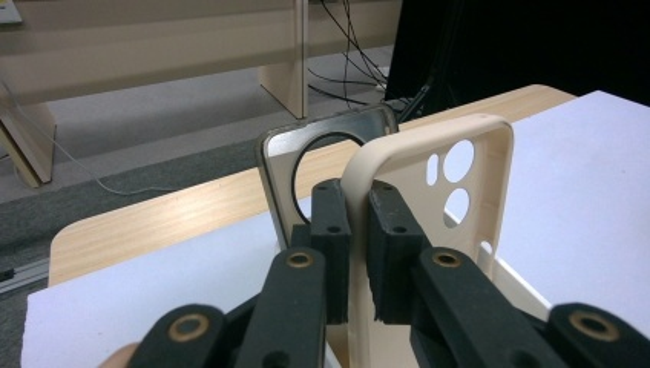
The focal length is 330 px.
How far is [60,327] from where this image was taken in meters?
0.226

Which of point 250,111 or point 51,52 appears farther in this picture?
point 250,111

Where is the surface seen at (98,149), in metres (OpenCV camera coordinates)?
(-1.083, -0.166, 1.584)

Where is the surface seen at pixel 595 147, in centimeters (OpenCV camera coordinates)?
(34.8, -4.6, 42.3)

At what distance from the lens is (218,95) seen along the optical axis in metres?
2.064

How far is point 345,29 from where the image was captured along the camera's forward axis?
1615 mm

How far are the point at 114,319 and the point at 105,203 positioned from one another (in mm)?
1294

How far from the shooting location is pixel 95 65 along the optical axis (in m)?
1.250

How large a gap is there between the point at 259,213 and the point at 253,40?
137.3 centimetres

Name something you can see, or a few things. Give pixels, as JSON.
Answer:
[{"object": "beige phone case", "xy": [428, 190]}]

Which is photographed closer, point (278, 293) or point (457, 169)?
point (278, 293)

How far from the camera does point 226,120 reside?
183.1 centimetres

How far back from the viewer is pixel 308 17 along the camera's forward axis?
4.965 feet

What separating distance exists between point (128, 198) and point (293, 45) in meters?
0.997

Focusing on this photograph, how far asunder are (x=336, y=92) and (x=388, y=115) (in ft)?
6.391

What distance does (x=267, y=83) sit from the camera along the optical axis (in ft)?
6.716

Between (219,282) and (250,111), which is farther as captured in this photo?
(250,111)

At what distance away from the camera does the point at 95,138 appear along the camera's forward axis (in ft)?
5.449
